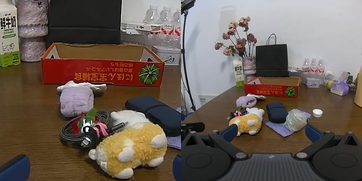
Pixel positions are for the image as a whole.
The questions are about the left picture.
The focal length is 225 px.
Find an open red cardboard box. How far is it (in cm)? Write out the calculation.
Pixel: (103, 77)
Edge pixels: (41, 63), (163, 66)
Size in pixels = sqrt((163 - 41)^2 + (66 - 63)^2) = 122 px
True size ≈ 32.3 cm
Distance from the camera = focal length * true size / size in pixels = 225 * 32.3 / 122 = 59.6 cm
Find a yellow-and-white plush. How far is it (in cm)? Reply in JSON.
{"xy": [129, 146], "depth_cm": 27.7}
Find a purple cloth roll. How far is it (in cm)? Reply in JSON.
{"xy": [76, 100], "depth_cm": 40.1}
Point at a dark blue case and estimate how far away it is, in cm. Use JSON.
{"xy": [159, 114], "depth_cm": 39.7}
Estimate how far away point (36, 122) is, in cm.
41.3
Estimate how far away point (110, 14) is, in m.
0.747
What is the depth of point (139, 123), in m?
0.317
